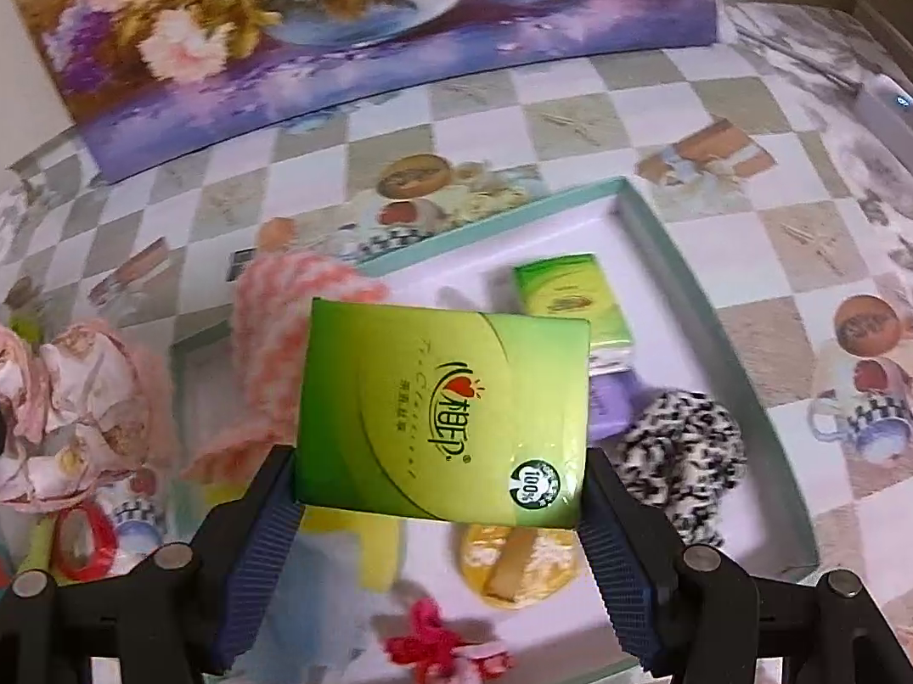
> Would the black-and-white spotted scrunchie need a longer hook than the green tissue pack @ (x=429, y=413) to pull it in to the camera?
yes
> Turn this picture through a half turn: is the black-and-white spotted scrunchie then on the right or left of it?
left
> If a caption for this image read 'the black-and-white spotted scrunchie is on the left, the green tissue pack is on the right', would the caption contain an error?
yes
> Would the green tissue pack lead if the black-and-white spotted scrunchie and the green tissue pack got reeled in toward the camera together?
yes
